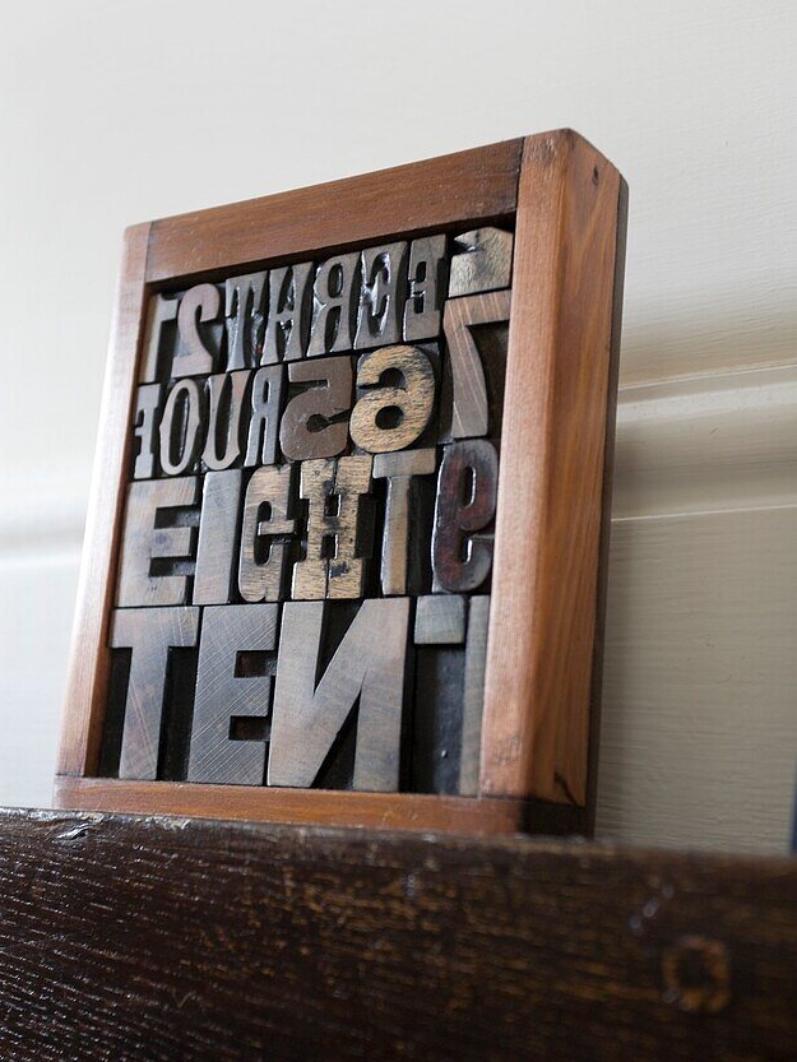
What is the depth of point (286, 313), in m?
0.46
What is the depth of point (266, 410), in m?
0.45
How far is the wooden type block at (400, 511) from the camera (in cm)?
39.7
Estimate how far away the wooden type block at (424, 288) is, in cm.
42.0
